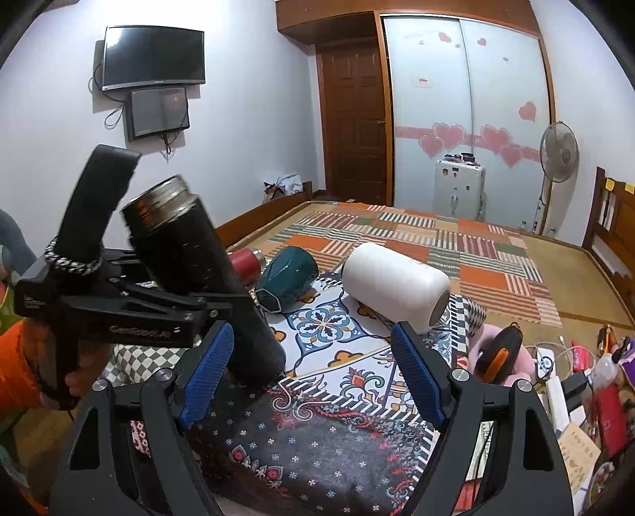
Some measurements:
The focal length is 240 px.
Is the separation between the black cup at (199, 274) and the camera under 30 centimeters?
Yes.
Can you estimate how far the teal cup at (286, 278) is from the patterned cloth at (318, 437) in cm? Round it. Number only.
21
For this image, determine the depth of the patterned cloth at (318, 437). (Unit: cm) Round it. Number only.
18
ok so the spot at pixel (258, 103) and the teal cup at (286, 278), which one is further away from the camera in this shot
spot at pixel (258, 103)
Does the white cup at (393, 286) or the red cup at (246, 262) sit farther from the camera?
red cup
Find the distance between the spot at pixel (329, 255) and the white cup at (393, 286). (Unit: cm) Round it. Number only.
63
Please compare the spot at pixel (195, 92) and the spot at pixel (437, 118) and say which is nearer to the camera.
spot at pixel (195, 92)
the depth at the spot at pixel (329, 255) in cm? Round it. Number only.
90
